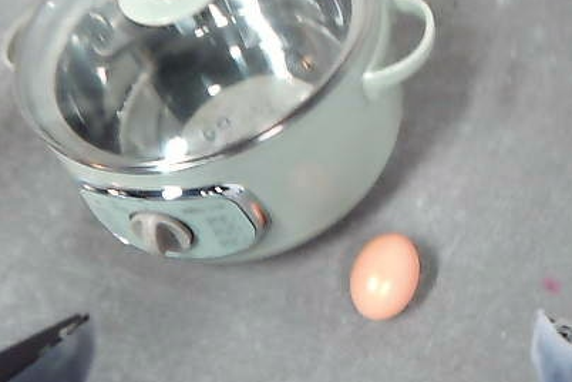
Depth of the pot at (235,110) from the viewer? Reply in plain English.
The distance between the lens and the pot at (235,110) is 51.1 centimetres.
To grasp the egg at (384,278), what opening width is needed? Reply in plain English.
Measured across, the egg at (384,278) comes to 4.4 centimetres.
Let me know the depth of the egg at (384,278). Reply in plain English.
The egg at (384,278) has a depth from the camera of 39.9 centimetres.
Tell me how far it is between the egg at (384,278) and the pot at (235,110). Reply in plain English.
The pot at (235,110) lies at a distance from the egg at (384,278) of about 19.9 centimetres.
